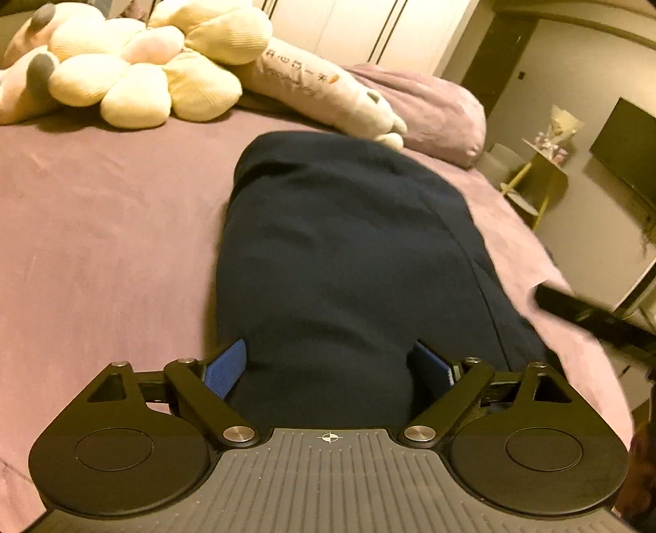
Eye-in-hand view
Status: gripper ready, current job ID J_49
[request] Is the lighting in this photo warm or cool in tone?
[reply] The lighting has a warm, slightly yellowish tone.
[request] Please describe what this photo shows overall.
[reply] A gripper is held over a bed with pink bedding, with a dark navy piece of fabric lying in front of it. Plush toys and a pink pillow sit toward the far side of the bed. A small table with a bouquet and a dark screen on the wall are in the background on the right.
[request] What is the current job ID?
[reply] The current job ID is J_49.
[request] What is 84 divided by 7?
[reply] 84 divided by 7 is 12.
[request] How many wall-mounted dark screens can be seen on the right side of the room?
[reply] Just one.
[request] what depth is the bed located at column 102, row 229 at
Give it in inches. Tell me briefly.
[reply] The depth is 10.1 inches.
[request] depth of pixel column 325, row 244
Give it in inches. Tell me briefly.
[reply] Maybe 7.5 inches.
